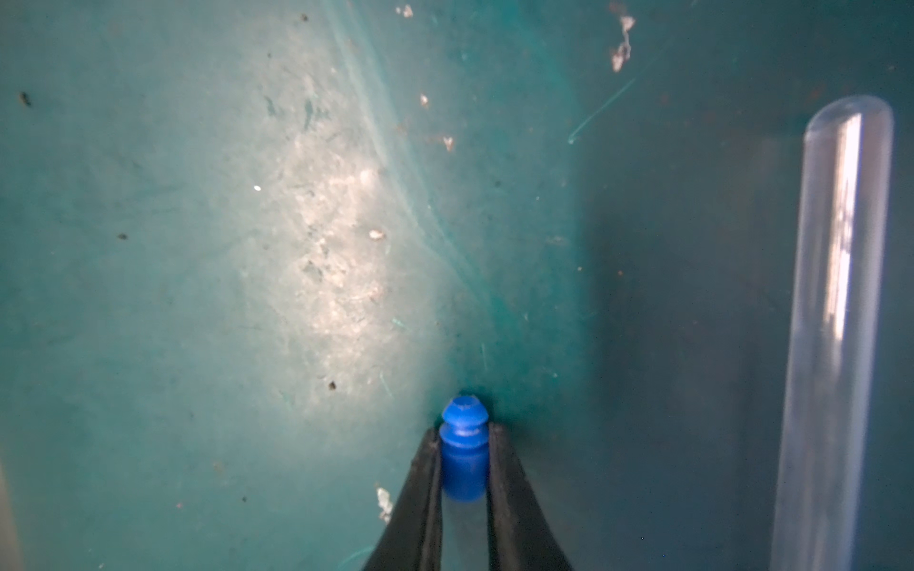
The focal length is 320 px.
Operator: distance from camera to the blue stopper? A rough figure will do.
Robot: Approximately 3 inches.
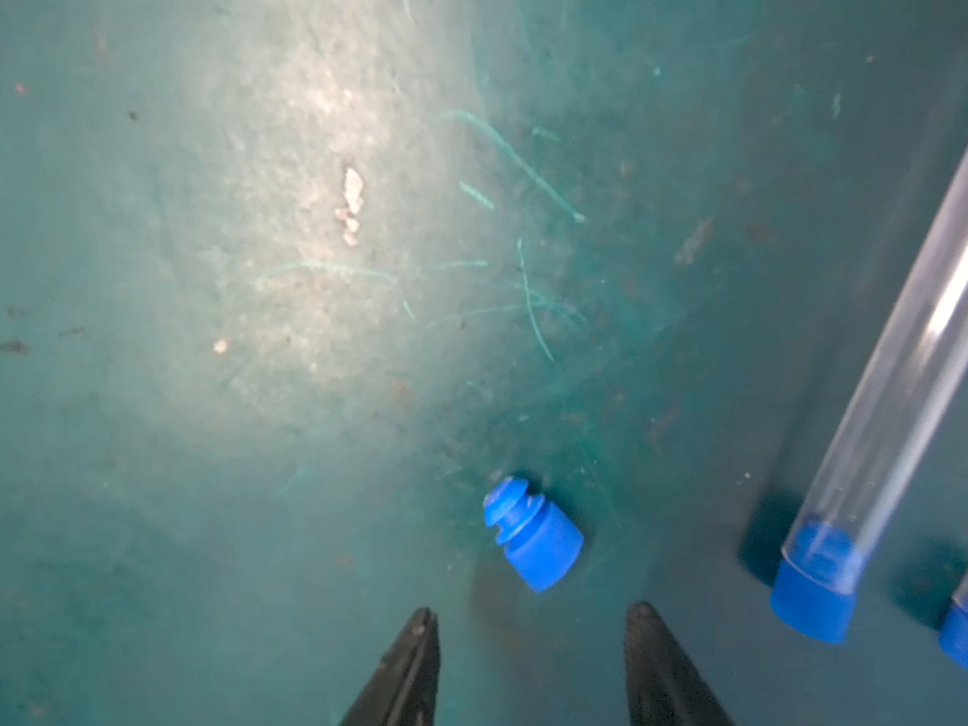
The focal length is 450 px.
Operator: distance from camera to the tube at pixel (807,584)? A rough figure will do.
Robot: Approximately 4 inches.
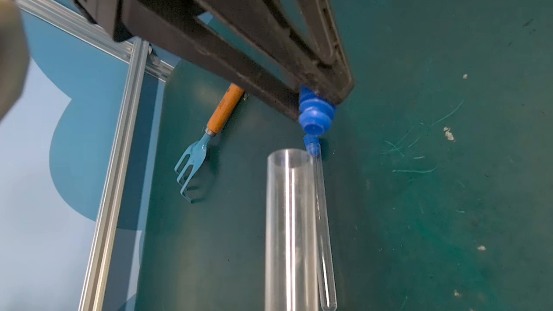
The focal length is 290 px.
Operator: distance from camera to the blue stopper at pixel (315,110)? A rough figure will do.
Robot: Approximately 4 inches.
